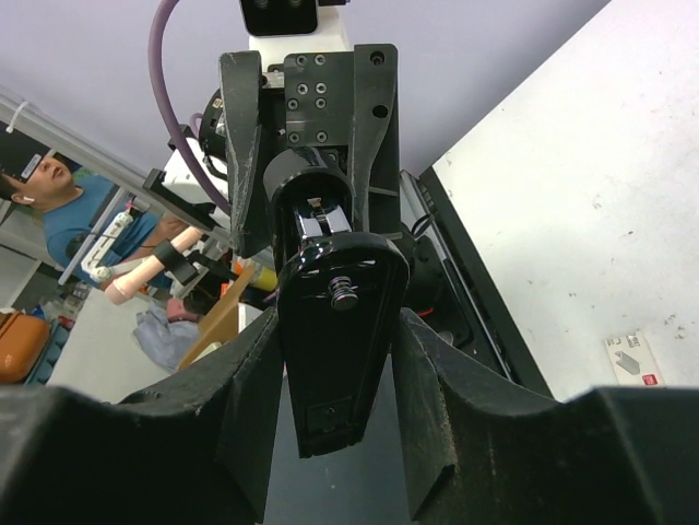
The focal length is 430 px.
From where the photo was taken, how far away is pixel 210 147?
0.310 meters

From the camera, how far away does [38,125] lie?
61.8 centimetres

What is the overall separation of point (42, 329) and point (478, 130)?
251.9 centimetres

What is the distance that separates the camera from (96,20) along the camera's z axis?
0.565 metres

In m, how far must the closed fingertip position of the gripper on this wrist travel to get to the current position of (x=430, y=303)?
0.419

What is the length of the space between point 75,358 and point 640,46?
2.782m

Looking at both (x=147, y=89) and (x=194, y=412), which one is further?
(x=147, y=89)

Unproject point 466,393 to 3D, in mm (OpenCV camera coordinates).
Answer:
(21, 23, 74)

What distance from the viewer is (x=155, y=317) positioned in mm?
2728

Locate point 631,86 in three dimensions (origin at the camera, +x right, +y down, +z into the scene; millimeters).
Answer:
(332, -203, 495)

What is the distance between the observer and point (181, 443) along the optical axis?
0.189 ft

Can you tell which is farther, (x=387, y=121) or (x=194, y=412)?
(x=387, y=121)

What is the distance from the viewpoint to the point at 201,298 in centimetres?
154.9

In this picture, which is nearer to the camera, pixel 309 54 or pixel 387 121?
pixel 387 121

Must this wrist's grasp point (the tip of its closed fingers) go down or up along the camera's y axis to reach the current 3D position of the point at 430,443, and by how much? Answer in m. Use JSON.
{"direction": "down", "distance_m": 0.021}

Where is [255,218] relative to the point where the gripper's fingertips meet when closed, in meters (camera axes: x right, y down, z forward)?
(-0.034, -0.036, 0.022)

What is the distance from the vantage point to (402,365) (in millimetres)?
134

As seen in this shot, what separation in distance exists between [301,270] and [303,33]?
185 millimetres

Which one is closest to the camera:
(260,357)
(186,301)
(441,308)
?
(260,357)

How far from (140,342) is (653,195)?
286.7 centimetres

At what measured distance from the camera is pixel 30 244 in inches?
108.97

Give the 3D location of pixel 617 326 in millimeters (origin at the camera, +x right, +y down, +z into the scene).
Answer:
(243, 59, 383)

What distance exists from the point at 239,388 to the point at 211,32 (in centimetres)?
63.4

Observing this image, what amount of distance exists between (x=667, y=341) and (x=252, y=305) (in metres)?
0.684

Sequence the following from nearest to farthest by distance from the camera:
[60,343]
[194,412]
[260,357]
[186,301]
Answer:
[194,412], [260,357], [186,301], [60,343]

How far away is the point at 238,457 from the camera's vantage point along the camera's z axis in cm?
8.8

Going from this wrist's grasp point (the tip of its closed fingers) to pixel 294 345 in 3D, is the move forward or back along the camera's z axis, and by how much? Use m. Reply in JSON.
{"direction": "back", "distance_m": 0.018}
